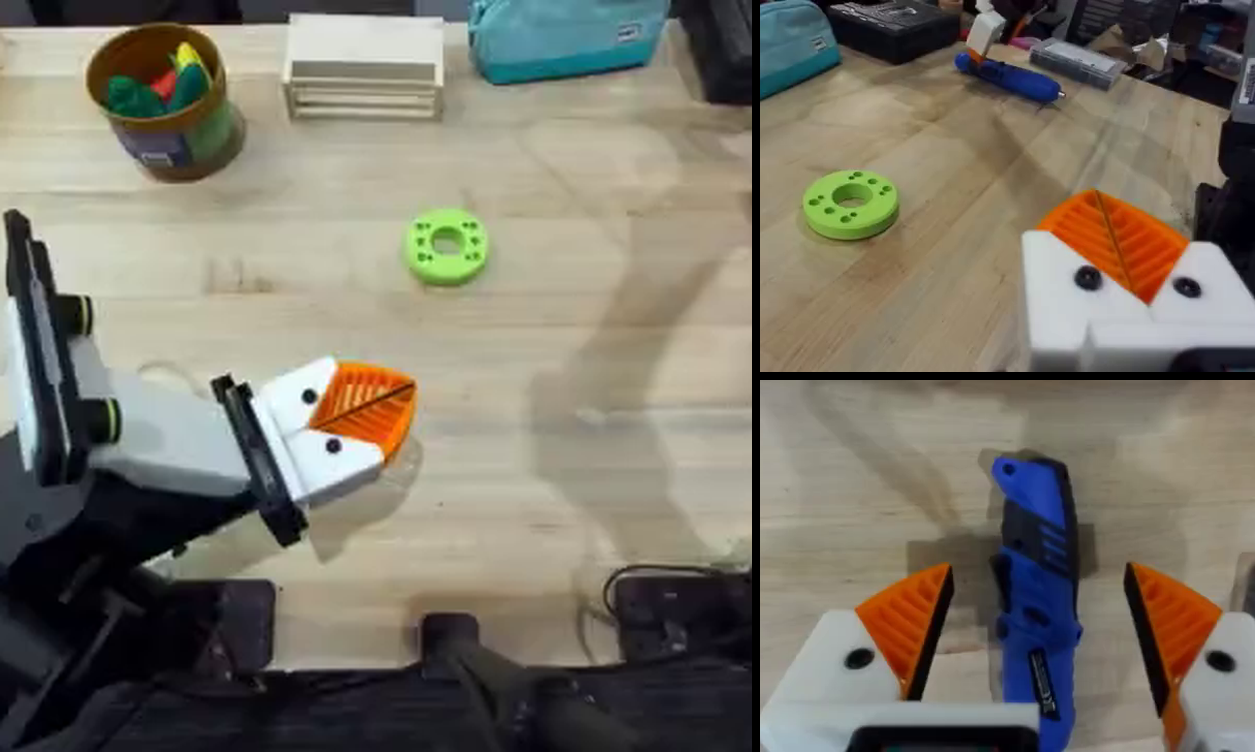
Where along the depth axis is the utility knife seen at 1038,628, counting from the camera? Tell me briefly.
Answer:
Estimated at 0.223 metres.
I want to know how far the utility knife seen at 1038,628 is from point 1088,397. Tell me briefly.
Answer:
Approximately 0.146 metres.
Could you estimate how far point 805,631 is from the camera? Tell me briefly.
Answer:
About 0.252 metres.
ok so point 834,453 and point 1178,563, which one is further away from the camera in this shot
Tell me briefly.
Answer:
That would be point 1178,563.
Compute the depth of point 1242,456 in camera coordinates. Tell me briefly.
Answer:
Roughly 0.250 metres.
